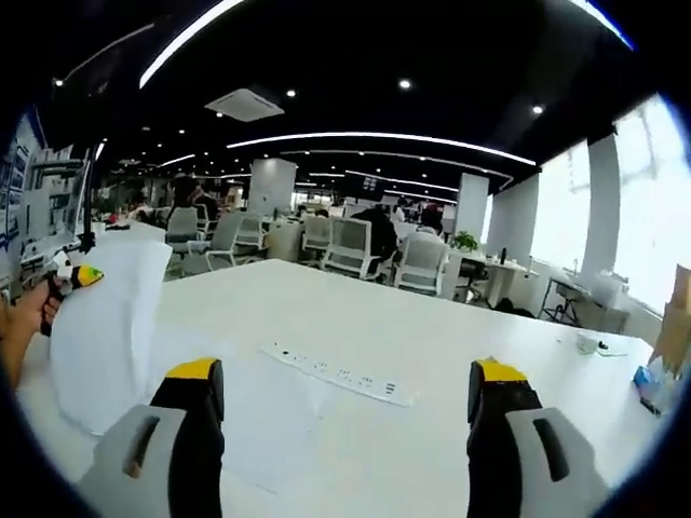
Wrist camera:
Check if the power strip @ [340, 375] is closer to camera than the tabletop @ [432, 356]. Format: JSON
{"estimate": true}
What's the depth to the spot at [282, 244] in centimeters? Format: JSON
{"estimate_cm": 363.3}
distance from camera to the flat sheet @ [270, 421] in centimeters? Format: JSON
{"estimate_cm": 22.9}
